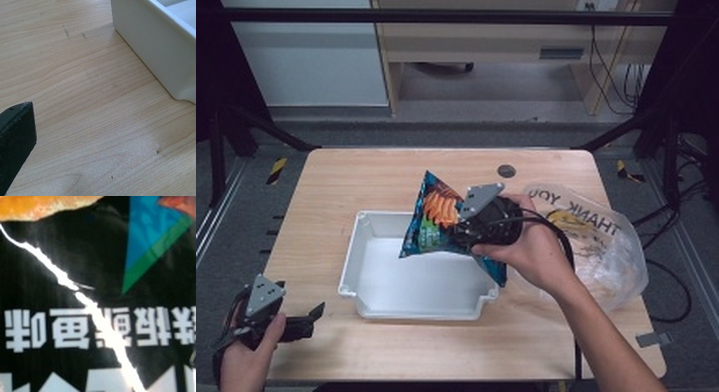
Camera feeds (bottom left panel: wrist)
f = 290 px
Input: Say the depth of the point at 110,260.
Output: 64 mm
Input: what is distance of the point at 180,356 to the camera
Output: 66 mm
Input: distance from camera to the point at 66,285?
Output: 61 mm
Input: Based on this photo, what's the distance between the point at 110,260 and the point at 180,356?
Output: 25 mm
Input: How far is the point at 161,334 from me, looking through this camera?
Output: 65 mm
